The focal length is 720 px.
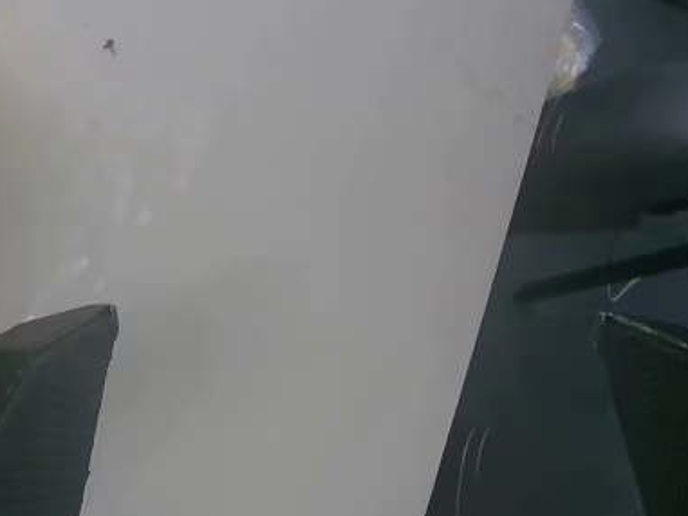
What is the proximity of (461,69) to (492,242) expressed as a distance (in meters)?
0.08

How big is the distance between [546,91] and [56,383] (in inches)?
11.00

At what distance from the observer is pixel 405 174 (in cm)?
27.7

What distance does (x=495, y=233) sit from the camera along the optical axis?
27.6 cm

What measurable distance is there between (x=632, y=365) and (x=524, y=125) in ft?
0.73

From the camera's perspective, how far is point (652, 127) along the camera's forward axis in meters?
0.47

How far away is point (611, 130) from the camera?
494 millimetres

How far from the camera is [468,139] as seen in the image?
293 mm

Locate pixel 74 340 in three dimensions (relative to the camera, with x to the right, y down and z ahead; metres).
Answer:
(-0.033, 0.010, 0.085)

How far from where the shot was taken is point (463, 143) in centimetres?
29.2

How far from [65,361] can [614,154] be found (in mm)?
473

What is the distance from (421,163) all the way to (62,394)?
0.714ft

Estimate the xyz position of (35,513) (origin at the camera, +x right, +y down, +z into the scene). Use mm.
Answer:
(-32, 26, 71)

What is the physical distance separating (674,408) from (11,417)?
0.239ft

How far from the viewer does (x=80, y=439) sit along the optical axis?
0.09m

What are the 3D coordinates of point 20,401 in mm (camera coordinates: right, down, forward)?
(-32, 14, 68)

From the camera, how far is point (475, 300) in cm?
25.9

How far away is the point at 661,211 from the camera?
0.49 meters
